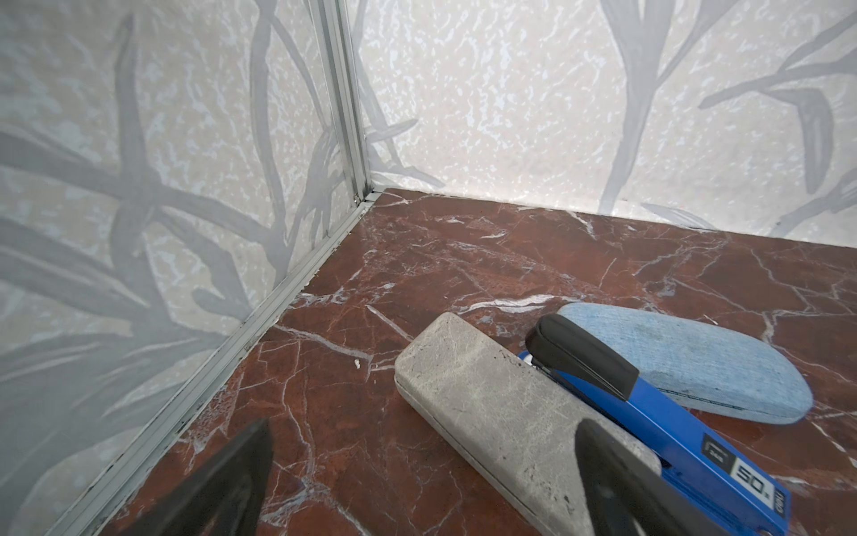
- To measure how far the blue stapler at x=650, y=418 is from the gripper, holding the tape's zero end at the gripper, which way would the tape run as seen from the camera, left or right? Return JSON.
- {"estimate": "right"}
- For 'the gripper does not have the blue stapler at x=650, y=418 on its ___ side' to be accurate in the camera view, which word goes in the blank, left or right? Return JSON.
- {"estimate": "left"}
